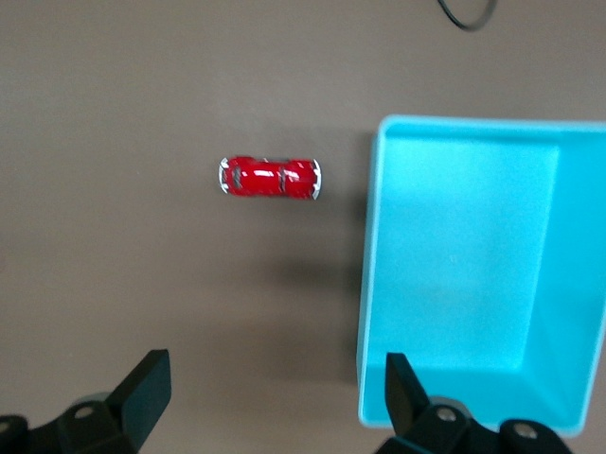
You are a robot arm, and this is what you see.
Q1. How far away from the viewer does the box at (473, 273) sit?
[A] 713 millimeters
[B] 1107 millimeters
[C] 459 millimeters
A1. [C] 459 millimeters

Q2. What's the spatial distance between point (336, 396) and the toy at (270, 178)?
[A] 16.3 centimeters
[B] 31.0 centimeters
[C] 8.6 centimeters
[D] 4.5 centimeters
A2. [B] 31.0 centimeters

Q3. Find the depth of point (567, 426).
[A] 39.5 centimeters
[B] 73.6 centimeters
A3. [A] 39.5 centimeters

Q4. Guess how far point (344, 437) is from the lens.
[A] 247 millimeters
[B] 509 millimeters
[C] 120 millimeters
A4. [B] 509 millimeters

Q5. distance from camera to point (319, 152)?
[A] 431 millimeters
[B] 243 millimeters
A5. [A] 431 millimeters

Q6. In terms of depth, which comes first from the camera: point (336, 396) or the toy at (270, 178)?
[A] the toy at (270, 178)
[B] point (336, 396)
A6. [A] the toy at (270, 178)

